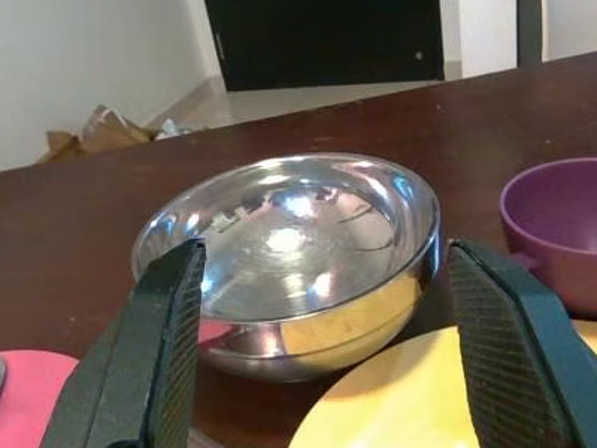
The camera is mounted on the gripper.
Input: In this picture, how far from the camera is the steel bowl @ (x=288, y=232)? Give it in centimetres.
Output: 36.9 cm.
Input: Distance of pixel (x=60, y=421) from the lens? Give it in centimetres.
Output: 6.8 cm.
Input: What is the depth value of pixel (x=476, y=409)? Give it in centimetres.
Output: 9.8 cm.
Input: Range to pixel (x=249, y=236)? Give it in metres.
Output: 0.370 m.
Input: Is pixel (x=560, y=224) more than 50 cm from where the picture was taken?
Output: Nope.
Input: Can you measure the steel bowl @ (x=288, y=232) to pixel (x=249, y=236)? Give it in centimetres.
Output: 2.4 cm.
